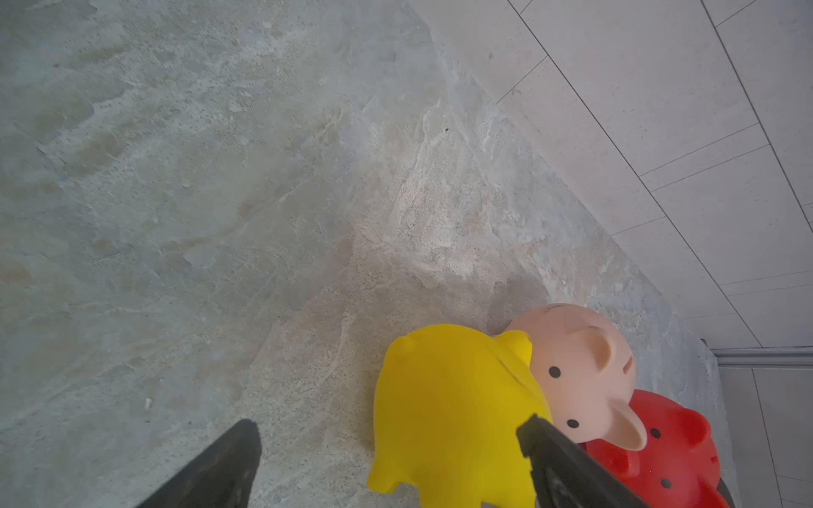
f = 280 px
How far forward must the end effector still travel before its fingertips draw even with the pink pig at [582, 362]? 9.0cm.
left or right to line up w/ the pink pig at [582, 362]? Right.
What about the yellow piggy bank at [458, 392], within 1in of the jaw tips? No.
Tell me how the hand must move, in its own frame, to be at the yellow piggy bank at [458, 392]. 3.4cm right, 3.5cm down and 4.4cm forward.
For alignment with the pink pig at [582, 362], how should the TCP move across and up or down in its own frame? 13.5cm right and 6.1cm down.
